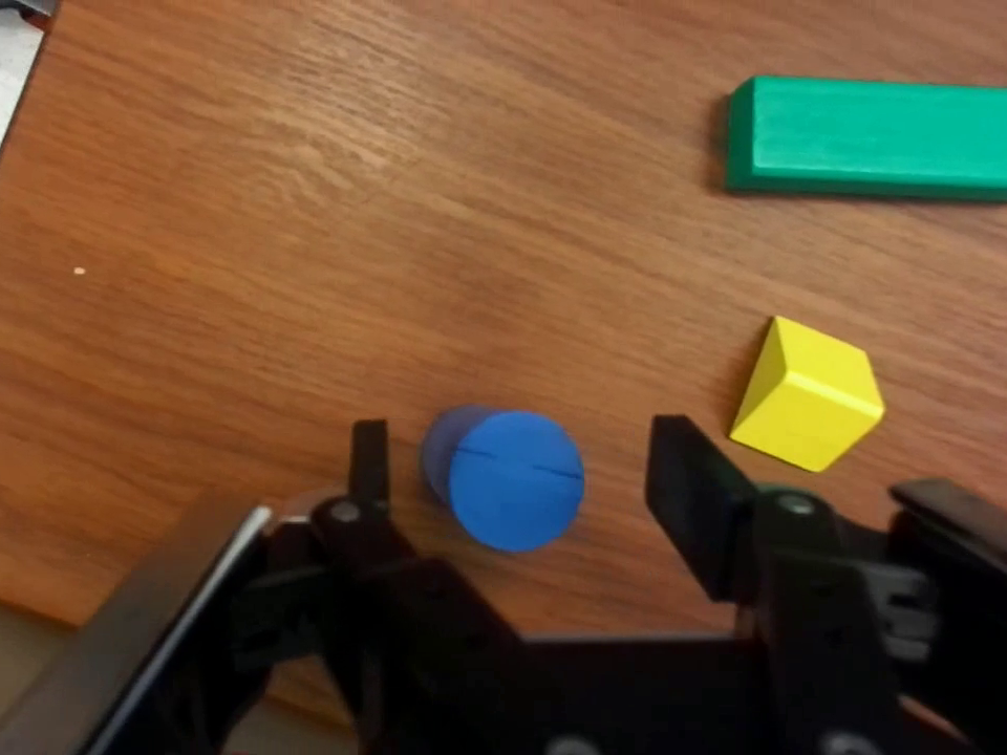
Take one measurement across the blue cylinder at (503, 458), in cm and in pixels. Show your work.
Actual span: about 2.9 cm
Edge pixels: (491, 546), (511, 411)
Span in pixels = sqrt((511 - 491)^2 + (546 - 411)^2) = 136 px
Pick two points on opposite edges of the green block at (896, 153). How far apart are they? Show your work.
Actual span: about 3.1 cm
Edge pixels: (895, 195), (900, 83)
Span in pixels = sqrt((900 - 895)^2 + (195 - 83)^2) = 112 px
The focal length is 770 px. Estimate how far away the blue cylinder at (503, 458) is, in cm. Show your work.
Distance from the camera = focal length * actual span / span in pixels = 770 * 2.9 / 136 = 16.4 cm
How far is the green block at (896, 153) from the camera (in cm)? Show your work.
Distance from the camera = focal length * actual span / span in pixels = 770 * 3.1 / 112 = 21.3 cm
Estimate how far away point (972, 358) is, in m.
0.229
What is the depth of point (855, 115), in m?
0.216
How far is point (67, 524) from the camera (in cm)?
21.8
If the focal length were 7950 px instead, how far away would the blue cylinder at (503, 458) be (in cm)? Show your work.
Distance from the camera = focal length * actual span / span in pixels = 7950 * 2.9 / 136 = 169.5 cm
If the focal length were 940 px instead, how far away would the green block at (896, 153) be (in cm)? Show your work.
Distance from the camera = focal length * actual span / span in pixels = 940 * 3.1 / 112 = 26.0 cm
